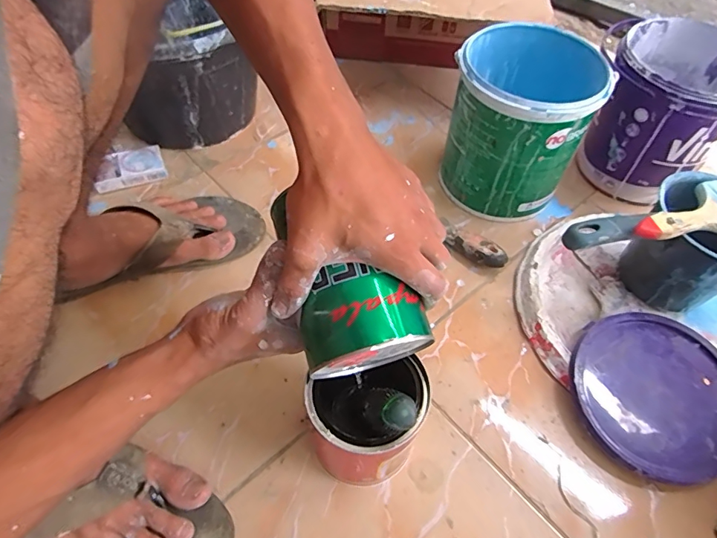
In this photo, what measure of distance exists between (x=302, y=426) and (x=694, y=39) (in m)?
0.752

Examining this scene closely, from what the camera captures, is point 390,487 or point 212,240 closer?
point 390,487

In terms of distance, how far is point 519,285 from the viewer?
597 millimetres

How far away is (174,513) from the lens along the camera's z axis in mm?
422

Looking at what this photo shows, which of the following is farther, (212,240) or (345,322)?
(212,240)

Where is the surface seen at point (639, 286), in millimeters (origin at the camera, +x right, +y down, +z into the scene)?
(351, 22, 576)

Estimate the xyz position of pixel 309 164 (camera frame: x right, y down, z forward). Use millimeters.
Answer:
(-31, -66, 305)

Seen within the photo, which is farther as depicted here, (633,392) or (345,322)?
(633,392)

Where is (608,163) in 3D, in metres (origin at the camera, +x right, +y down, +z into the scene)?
(0.362, -0.153, 0.675)

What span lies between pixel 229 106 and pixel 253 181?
114 millimetres

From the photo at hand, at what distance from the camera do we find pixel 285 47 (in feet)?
0.982

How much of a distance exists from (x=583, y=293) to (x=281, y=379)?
0.393 m

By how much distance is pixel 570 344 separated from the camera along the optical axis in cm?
54.6

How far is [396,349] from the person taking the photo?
1.250ft

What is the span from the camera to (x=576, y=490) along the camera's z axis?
1.511 ft

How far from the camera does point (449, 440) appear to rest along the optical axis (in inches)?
19.20

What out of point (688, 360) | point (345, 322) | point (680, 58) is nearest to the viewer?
point (345, 322)

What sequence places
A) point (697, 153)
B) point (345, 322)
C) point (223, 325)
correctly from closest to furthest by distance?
1. point (345, 322)
2. point (223, 325)
3. point (697, 153)

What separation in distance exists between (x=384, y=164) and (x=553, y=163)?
36.4cm

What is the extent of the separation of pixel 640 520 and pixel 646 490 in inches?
1.19

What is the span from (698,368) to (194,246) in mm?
602

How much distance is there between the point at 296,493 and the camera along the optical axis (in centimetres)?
45.5

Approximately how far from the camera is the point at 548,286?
23.58 inches
